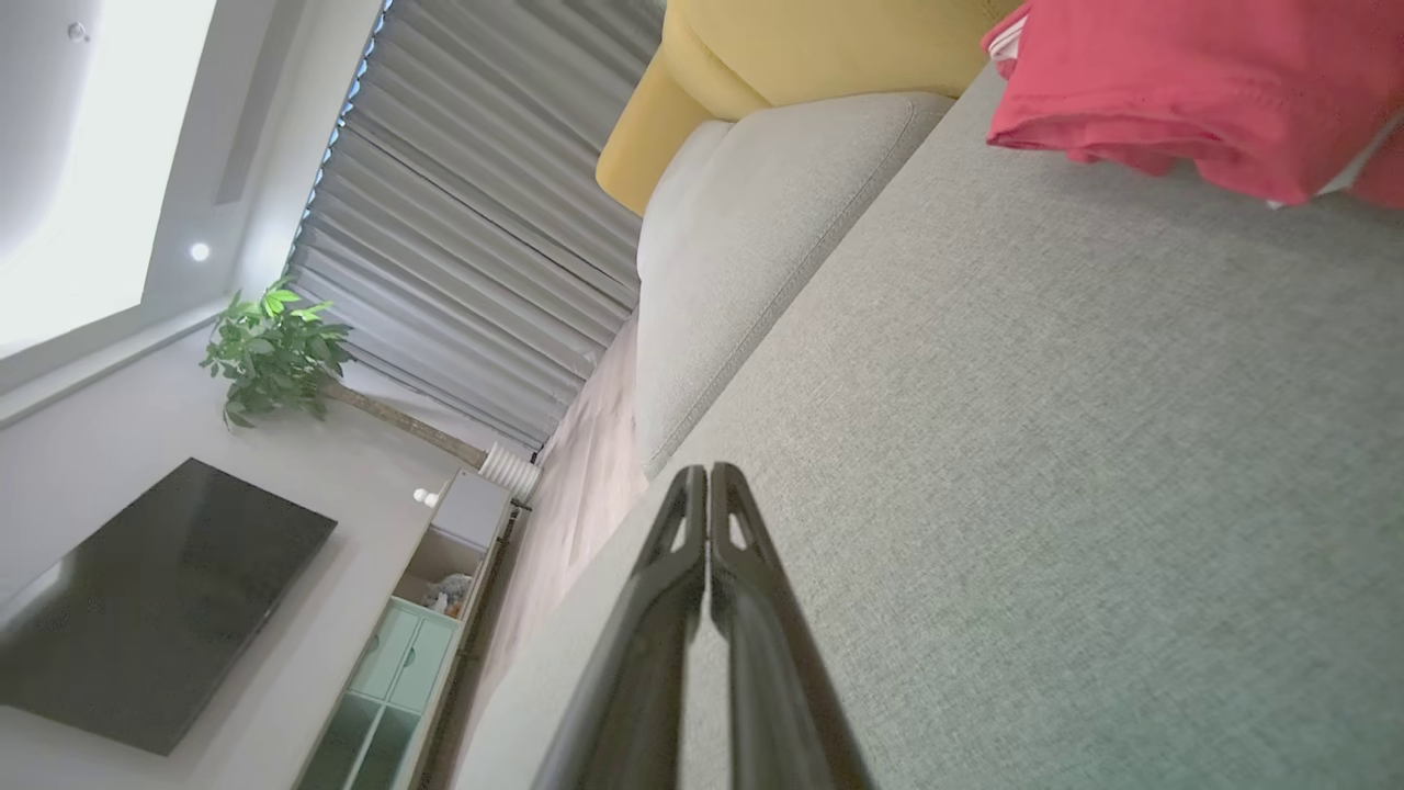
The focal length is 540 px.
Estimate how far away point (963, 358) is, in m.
0.222
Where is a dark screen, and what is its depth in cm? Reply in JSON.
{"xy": [155, 604], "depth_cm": 198.5}
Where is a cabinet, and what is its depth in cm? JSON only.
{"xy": [407, 658], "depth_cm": 214.5}
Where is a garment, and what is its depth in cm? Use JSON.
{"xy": [1196, 93], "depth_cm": 12.8}
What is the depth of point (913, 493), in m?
0.210
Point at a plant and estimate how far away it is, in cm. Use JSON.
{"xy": [269, 351], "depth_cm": 280.5}
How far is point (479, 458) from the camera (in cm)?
351.6
